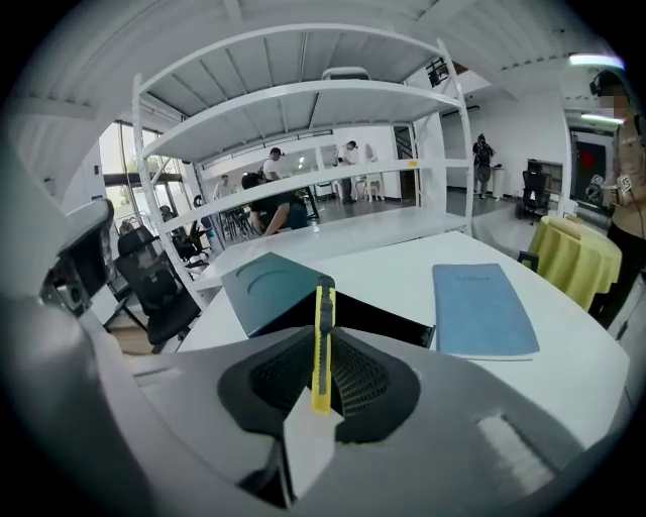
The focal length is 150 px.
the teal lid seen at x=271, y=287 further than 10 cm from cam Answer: yes
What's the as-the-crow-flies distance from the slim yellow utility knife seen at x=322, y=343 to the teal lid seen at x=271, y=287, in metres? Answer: approx. 0.18 m
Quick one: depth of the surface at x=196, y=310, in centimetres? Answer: approx. 108 cm
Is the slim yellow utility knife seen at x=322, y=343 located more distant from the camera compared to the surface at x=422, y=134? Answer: no
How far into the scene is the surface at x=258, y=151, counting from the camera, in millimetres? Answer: approx. 5019 mm
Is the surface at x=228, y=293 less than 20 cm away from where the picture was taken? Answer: no
